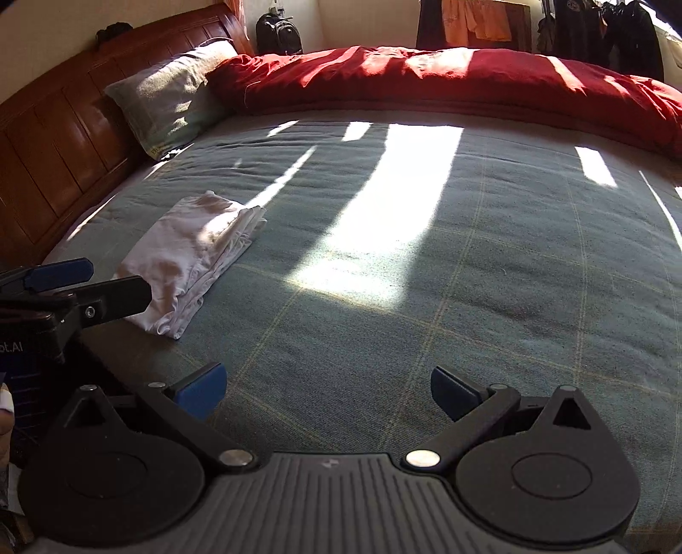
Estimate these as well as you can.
Q: How much further from the camera does pixel (271, 344) appear to be than pixel (493, 374)? (in centimetres) No need to be exact.
A: around 7 cm
Q: For pixel (397, 226) and pixel (340, 60), whose distance to the camera is larger?
A: pixel (340, 60)
Q: Say the depth of pixel (550, 417). (in centimetres) No need to be exact.
A: around 6 cm
Q: Depth of pixel (564, 157) from the viewer? (in centimetres) No need to be exact.
A: around 47 cm
Q: Estimate depth: pixel (284, 253). (in centimetres) No need to be exact.
A: around 42 cm
